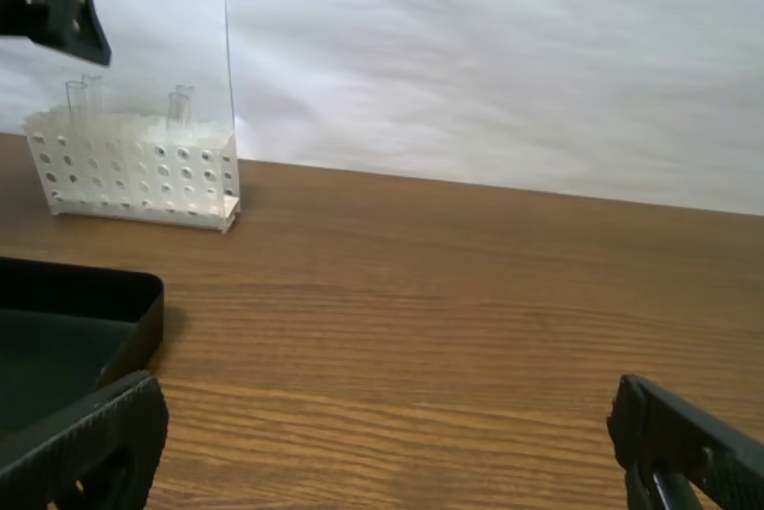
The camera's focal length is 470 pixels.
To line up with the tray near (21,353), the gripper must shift left.
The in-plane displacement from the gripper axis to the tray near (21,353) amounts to 25.2 cm to the left and 13.1 cm down.
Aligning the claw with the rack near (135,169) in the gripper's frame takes 25.1 cm to the left and 6.1 cm down.
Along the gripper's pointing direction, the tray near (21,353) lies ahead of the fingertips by 16.7 cm.
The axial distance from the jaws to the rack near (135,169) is 35.7 cm.
